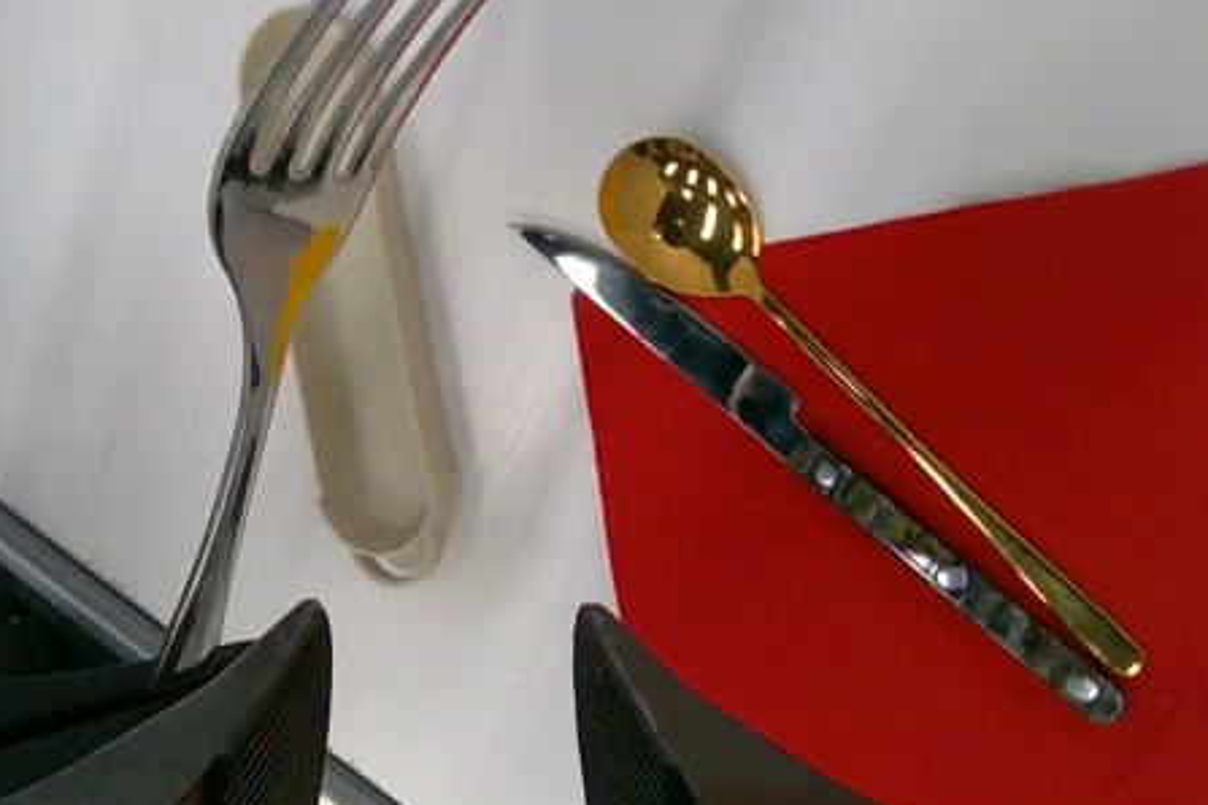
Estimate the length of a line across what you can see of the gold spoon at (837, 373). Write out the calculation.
True span ≈ 20.7 cm
Edge pixels: (618, 154), (1136, 672)
Span in pixels = √((1136 − 618)² + (672 − 154)²) = 733 px
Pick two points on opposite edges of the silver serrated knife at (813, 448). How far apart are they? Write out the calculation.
True span ≈ 21.9 cm
Edge pixels: (555, 231), (1121, 709)
Span in pixels = √((1121 − 555)² + (709 − 231)²) = 741 px
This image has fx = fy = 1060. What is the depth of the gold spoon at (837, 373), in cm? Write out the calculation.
Depth = focal length × true span ÷ span in pixels = 1060 × 20.7 ÷ 733 = 29.9 cm
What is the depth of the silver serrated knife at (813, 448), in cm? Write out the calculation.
Depth = focal length × true span ÷ span in pixels = 1060 × 21.9 ÷ 741 = 31.3 cm
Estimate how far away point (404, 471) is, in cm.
38.5
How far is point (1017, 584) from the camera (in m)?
0.300
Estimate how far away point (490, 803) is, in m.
0.394
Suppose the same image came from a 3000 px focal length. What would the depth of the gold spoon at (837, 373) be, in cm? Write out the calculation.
Depth = focal length × true span ÷ span in pixels = 3000 × 20.7 ÷ 733 = 84.7 cm
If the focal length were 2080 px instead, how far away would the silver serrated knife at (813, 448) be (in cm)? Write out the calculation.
Depth = focal length × true span ÷ span in pixels = 2080 × 21.9 ÷ 741 = 61.5 cm
